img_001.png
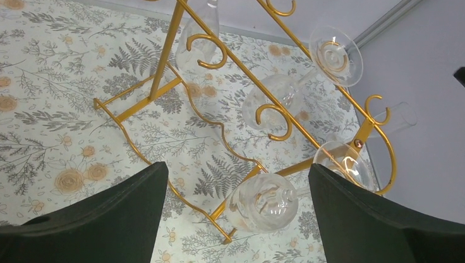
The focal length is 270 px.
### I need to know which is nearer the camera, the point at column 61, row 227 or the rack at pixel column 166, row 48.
point at column 61, row 227

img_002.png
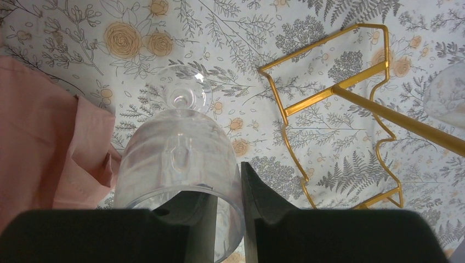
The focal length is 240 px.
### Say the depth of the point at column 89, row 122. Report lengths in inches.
9.3

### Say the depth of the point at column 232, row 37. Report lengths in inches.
11.4

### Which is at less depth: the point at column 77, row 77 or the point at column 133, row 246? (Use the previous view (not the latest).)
point at column 133, row 246

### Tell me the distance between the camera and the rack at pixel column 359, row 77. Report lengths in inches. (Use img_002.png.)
11.6

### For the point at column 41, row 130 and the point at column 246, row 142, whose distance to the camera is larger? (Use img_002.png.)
point at column 246, row 142

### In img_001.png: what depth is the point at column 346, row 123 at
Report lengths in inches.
30.2

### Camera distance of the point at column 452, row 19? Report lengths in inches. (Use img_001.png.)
25.0

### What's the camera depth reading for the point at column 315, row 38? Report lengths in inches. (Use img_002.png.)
12.3

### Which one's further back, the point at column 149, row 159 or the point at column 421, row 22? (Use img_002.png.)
point at column 421, row 22

